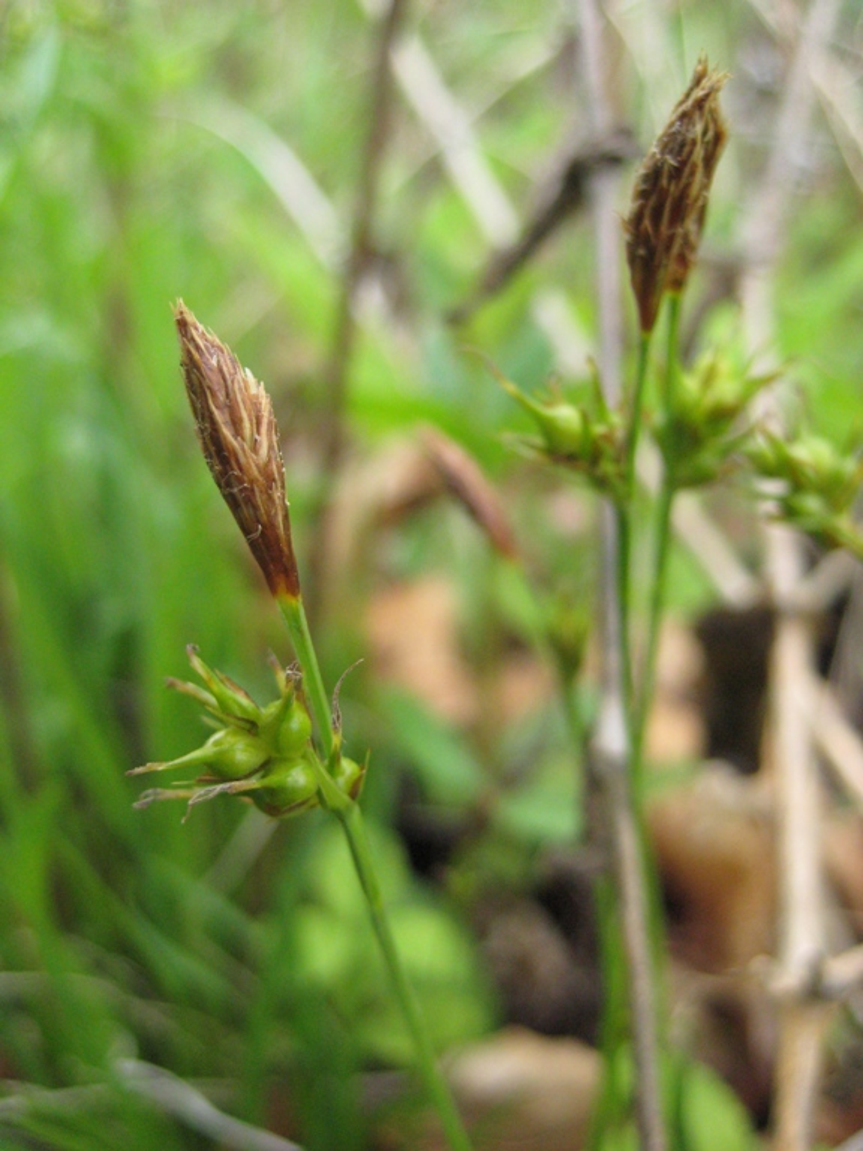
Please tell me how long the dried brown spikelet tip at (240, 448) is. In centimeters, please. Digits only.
1.1
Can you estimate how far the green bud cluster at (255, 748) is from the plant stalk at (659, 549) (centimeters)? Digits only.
2.1
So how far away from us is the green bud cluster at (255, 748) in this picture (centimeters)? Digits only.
5.4
